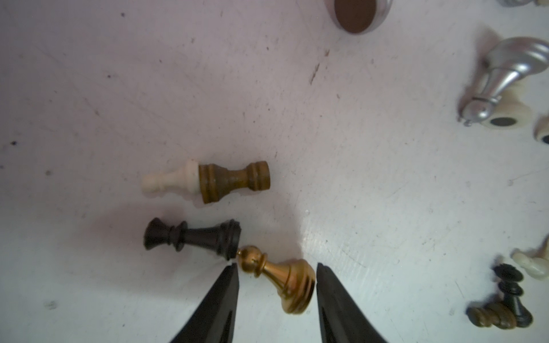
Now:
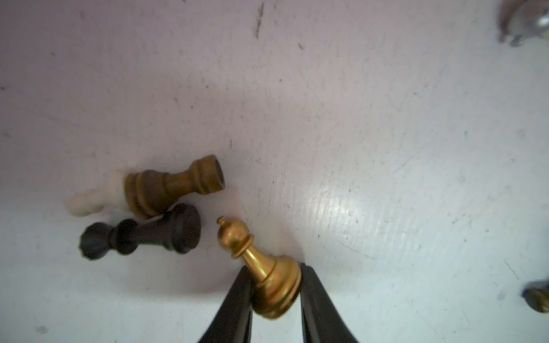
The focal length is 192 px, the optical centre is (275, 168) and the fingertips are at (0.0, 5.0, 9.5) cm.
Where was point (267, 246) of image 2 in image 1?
[285, 245]
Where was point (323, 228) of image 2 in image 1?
[331, 235]
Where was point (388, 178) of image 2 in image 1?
[382, 201]
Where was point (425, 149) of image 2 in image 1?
[409, 184]
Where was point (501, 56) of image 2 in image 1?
[459, 130]
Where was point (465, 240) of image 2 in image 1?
[429, 260]
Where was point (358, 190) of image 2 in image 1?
[360, 207]
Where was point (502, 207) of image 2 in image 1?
[455, 237]
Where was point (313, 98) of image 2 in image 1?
[340, 133]
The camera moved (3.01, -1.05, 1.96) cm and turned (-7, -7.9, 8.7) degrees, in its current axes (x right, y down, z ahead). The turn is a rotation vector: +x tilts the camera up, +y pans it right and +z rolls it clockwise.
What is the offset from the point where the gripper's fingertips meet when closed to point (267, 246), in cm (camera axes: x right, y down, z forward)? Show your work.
Same point in image 1: (285, 245)
Lens distortion: small
Without the rotation = (285, 245) rotated by (7, 7.9, -8.7) degrees = (321, 216)
Parallax in x = 321 - 267 = 54 px
Pixels from centre = 321 - 275 = 46 px
Depth = (focal length * move right - pixels from centre * move ahead) / parallax = (192 * 3.01 - 46 * 1.96) / 54 = (577.92 - 90.16) / 54 = 487.76 / 54 = 9.0 cm
Right of the camera ≈ -0.4 cm
Down from the camera ≈ 3.5 cm
From the fingertips = (right, down, depth) - fingertips = (-0.4, 3.5, 9.0) - (0.0, 5.0, 9.5) = (-0.4, -1.5, -0.5) cm
Between the fingers? maybe
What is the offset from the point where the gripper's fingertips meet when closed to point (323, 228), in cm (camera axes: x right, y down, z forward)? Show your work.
Same point in image 1: (331, 235)
Lens distortion: small
Without the rotation = (331, 235) rotated by (7, 7.9, -8.7) degrees = (367, 201)
Parallax in x = 367 - 323 = 44 px
Pixels from centre = 367 - 275 = 92 px
Depth = (focal length * move right - pixels from centre * move ahead) / parallax = (192 * 3.01 - 92 * 1.96) / 44 = (577.92 - 180.32) / 44 = 397.6 / 44 = 9.0 cm
Right of the camera = (x - centre x) * depth / focal length = (323 - 275) * 9.0 / 192 = 2.2 cm
Down from the camera = (y - centre y) * depth / focal length = (228 - 168) * 9.0 / 192 = 2.8 cm
From the fingertips = (right, down, depth) - fingertips = (2.2, 2.8, 9.0) - (0.0, 5.0, 9.5) = (2.2, -2.2, -0.5) cm
Between the fingers? no
